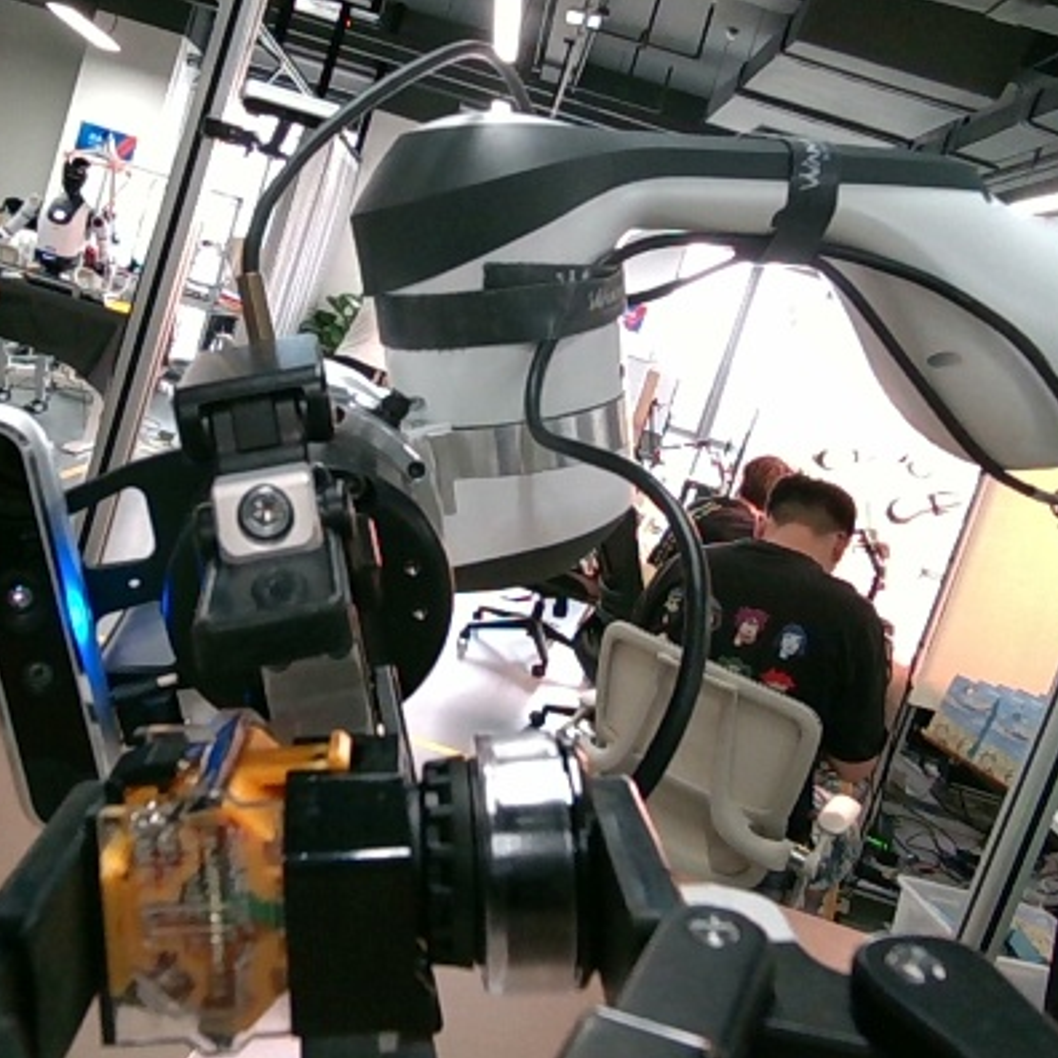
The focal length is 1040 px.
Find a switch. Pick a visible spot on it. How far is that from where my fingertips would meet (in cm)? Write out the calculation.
Where the fingertips would meet: pixel (357, 822), depth ~ 16.4 cm
Switch: pixel (196, 915), depth ~ 12.9 cm
Ahead = object depth - fingertip depth = 12.9 - 16.4 = -3.5 cm
Right of the fingertips ~ -1.8 cm
Down from the fingertips ~ -0.1 cm
Total distance = sqrt(ahead**2 + right**2 + down**2) = sqrt((-3.5)**2 + (-1.8)**2 + (-0.1)**2) = 3.9 cm
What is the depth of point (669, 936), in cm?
11.0
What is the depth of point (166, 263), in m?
1.196
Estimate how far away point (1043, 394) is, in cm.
41.6
